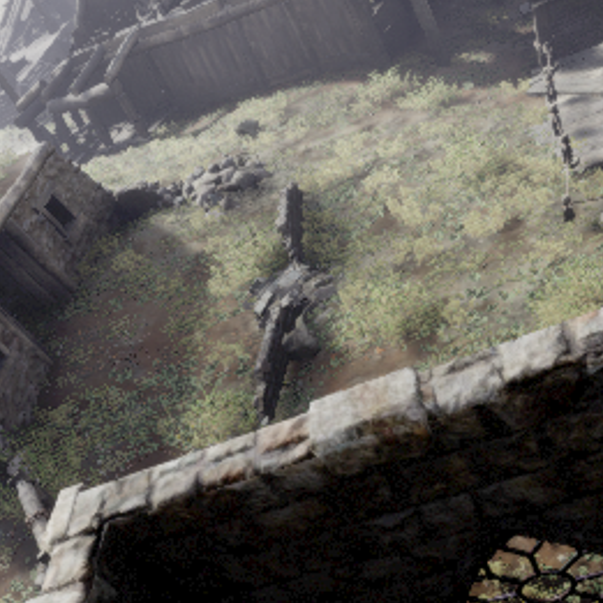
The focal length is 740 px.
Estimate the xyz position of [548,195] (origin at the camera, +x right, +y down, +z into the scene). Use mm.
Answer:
(5313, -2199, 16341)

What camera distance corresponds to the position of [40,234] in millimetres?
18104

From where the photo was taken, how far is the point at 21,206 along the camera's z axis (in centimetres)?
1794

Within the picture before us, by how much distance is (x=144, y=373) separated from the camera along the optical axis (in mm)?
15448

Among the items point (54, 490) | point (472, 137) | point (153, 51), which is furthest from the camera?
point (153, 51)

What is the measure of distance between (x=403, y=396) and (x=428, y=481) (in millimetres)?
668

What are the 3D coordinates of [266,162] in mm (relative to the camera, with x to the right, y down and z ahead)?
(-1009, -3837, 21548)

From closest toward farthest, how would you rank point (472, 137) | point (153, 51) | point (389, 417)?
point (389, 417) → point (472, 137) → point (153, 51)

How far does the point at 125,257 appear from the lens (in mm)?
18879

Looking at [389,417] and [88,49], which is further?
[88,49]

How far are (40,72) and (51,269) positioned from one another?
109 ft

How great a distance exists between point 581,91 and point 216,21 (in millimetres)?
13403

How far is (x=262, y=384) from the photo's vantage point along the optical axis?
13561 mm

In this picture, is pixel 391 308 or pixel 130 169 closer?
pixel 391 308

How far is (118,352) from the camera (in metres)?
16.2

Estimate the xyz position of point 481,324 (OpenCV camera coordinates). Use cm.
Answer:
(329, 49, 1363)

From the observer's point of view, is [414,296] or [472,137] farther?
[472,137]

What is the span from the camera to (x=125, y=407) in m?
14.6

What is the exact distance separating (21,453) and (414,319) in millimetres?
7852

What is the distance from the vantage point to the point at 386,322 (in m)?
14.6

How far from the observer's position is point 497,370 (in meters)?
4.41

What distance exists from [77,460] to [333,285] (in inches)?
255

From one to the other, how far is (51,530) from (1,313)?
11.6 metres
